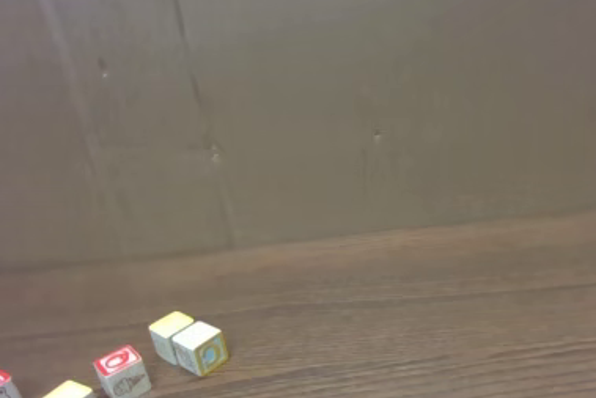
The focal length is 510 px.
Input: What does the cream cube at pixel x=200, y=345 measure across, in inches?
Output: 1.7in
Input: Find the distance between the cream cube at pixel x=200, y=345 and the camera. Give it in inches.
Output: 16.1in
